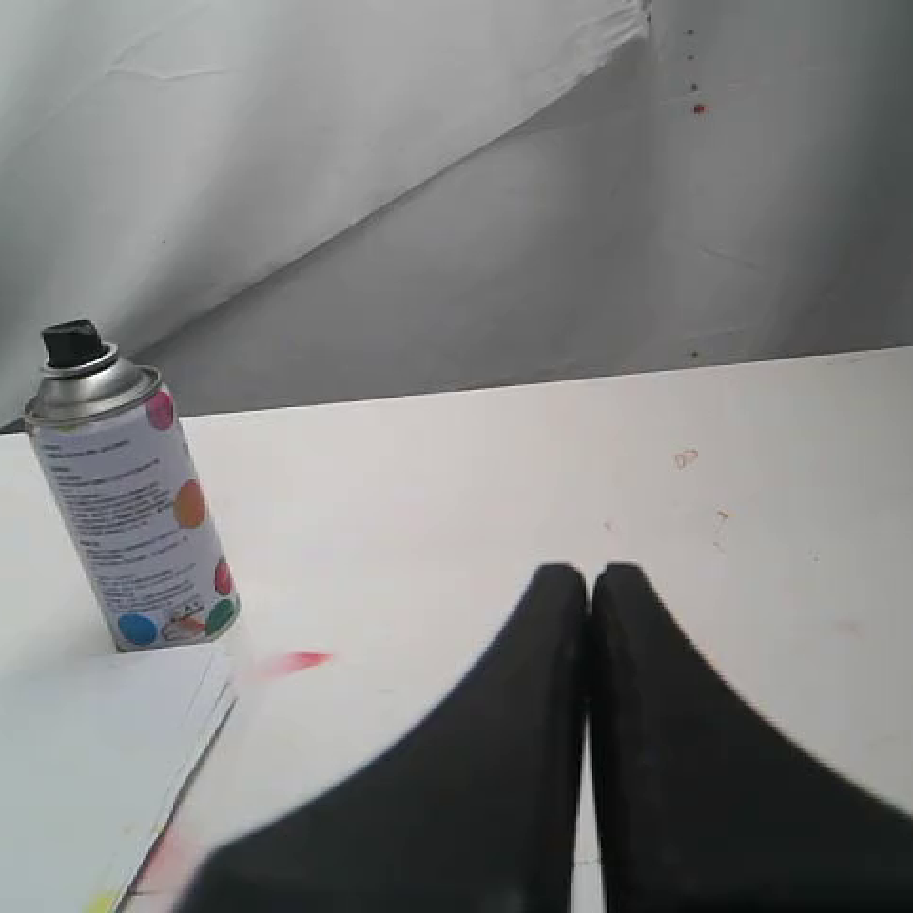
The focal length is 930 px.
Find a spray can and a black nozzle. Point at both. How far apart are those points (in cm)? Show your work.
Spray can: pixel (101, 419), depth: about 40.6 cm
Black nozzle: pixel (71, 343), depth: about 41.0 cm
Gap across the image: about 3.6 cm
Depth gap = 41.0 - 40.6 = 0.4 cm
Total distance = sqrt(gap across the image^2 + depth gap^2) = sqrt(3.6^2 + 0.4^2) = 3.6 cm
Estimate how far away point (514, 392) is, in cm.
69.5
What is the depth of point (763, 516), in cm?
51.3
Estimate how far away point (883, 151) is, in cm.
90.6
